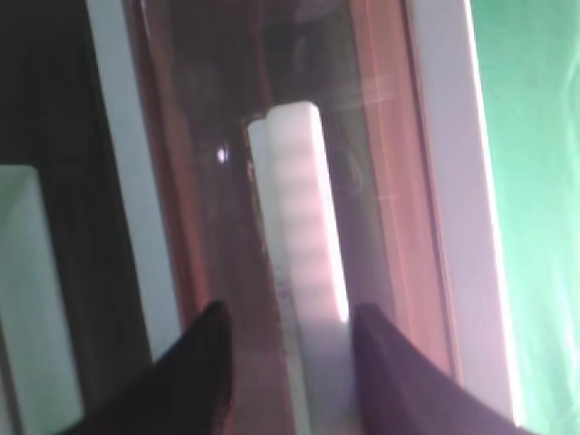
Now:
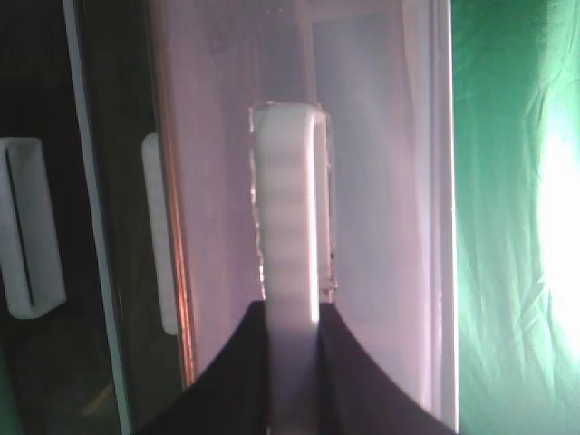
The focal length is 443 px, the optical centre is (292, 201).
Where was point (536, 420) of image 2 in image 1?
out of view
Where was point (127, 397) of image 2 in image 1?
out of view
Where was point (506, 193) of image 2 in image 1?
[545, 198]
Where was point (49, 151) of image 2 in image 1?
out of view
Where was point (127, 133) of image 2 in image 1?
out of view
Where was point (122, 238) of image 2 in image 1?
out of view
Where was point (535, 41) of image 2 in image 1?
out of view
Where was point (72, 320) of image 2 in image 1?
out of view
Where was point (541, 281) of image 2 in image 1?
out of view
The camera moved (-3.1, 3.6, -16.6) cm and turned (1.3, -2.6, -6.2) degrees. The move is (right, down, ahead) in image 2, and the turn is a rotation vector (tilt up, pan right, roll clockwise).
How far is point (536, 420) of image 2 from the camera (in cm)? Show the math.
Match in image 1: out of view, so can't triangulate
Depth by eye: about 51.2 cm
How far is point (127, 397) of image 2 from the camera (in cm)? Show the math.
Match in image 1: out of view, so can't triangulate
Depth by eye: about 27.9 cm
